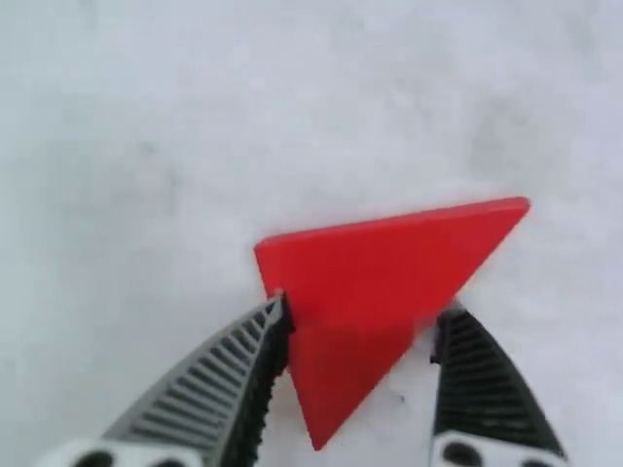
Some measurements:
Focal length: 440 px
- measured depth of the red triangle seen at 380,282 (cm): 12
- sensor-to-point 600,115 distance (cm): 10
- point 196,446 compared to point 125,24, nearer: point 196,446
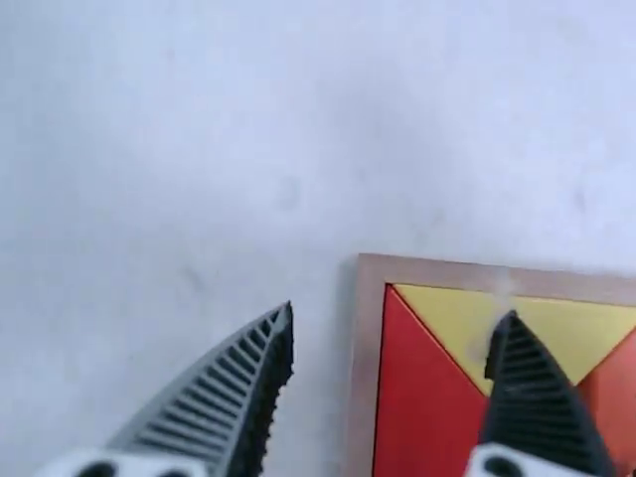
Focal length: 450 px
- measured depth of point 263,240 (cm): 16
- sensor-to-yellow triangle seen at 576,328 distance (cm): 16
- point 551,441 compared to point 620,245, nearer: point 551,441
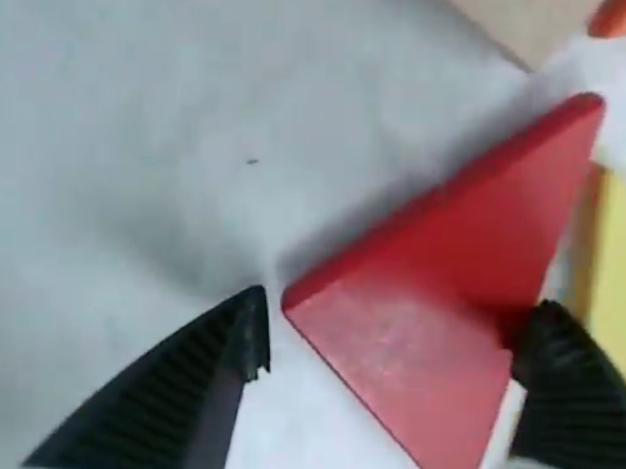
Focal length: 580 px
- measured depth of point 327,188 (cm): 11
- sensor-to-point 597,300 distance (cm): 11
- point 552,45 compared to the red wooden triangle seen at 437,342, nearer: point 552,45
